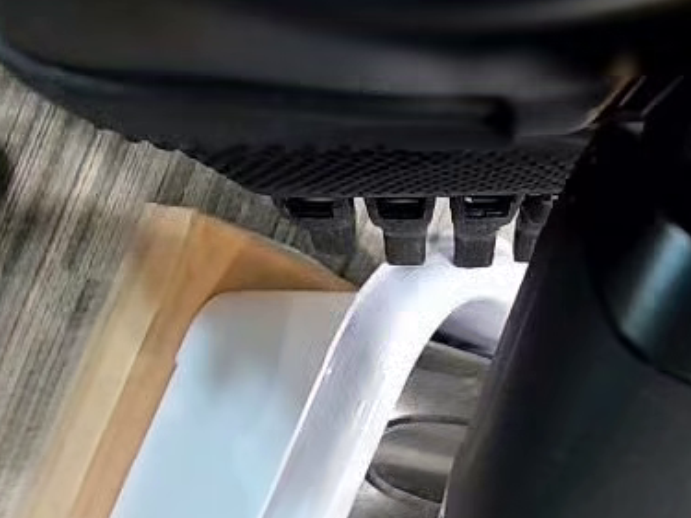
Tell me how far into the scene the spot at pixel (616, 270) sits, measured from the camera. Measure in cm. 6.1 cm
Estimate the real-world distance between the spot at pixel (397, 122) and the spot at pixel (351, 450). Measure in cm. 17.8 cm
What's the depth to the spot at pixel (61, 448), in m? 0.527 m
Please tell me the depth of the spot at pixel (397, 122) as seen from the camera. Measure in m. 0.064 m
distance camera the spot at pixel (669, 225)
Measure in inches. 2.2 in
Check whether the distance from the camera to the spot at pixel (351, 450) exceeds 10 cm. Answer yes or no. yes
